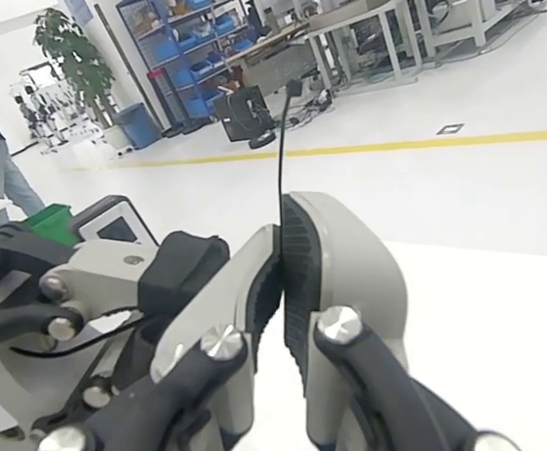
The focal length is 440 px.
Query: Depth of pixel <260, 77> minus depth of pixel <352, 438>? A rough figure will do. Say it as you would aloud.
Result: three hundred ninety-five centimetres
Query: What's the camera depth reading for pixel <298, 40>? A rough figure will do. Say it as you would aloud.
Result: three hundred eighty-five centimetres
Query: Can you estimate how far pixel <260, 77> is from pixel <249, 169>? A rough figure will do. Say it as you would aloud.
Result: one hundred twenty-five centimetres
